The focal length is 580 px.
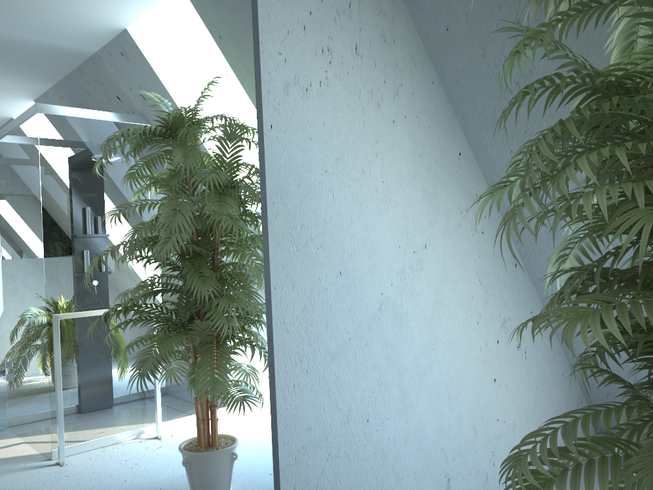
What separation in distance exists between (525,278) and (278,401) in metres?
1.49

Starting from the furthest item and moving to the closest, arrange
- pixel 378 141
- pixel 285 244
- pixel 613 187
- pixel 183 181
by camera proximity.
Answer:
pixel 378 141 > pixel 285 244 > pixel 183 181 > pixel 613 187

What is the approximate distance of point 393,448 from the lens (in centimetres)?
207

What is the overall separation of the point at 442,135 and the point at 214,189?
1083 mm

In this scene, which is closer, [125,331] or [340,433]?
[125,331]

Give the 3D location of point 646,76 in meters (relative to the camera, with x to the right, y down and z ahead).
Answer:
(0.74, -0.39, 1.35)

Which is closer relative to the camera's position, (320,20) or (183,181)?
(183,181)

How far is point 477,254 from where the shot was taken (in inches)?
97.3

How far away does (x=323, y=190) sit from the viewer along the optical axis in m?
1.90

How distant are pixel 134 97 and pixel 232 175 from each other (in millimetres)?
342

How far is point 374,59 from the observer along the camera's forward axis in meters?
2.09

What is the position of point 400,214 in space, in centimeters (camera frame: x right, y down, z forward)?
(27, -11, 215)

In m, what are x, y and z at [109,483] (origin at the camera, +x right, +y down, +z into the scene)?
(-0.53, 0.58, 1.42)

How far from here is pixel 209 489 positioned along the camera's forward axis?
5.25 ft

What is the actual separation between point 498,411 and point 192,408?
149cm

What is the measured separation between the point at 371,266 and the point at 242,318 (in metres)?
0.55

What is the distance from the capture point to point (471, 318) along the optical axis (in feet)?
7.95

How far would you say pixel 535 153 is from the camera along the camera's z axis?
1192 mm

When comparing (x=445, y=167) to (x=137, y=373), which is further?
(x=445, y=167)

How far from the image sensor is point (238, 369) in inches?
66.0

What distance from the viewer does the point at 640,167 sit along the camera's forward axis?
3.82 feet

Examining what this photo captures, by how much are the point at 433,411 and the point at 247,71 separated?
1.42 metres

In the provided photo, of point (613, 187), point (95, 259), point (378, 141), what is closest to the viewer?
point (613, 187)
